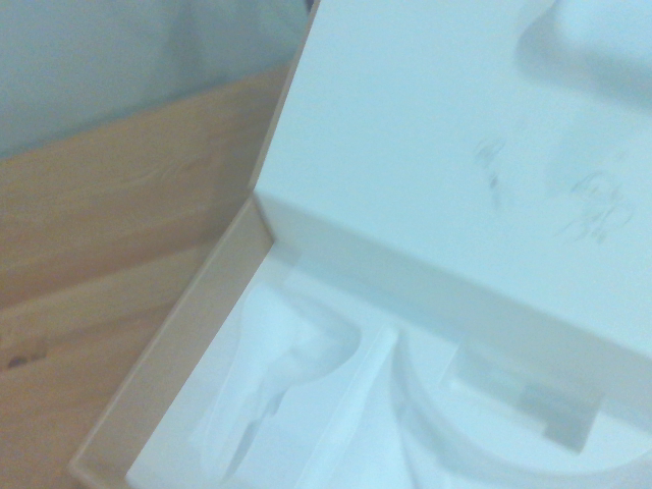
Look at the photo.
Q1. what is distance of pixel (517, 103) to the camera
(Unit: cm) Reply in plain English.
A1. 35.3 cm.

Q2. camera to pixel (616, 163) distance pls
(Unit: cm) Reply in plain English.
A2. Approximately 33.5 cm.

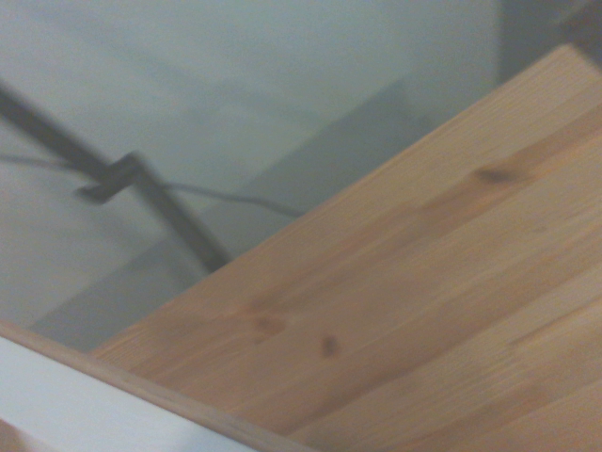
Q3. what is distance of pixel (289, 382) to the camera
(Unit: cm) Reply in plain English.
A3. 46.8 cm.

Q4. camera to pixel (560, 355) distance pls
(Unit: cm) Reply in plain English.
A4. Approximately 38.9 cm.

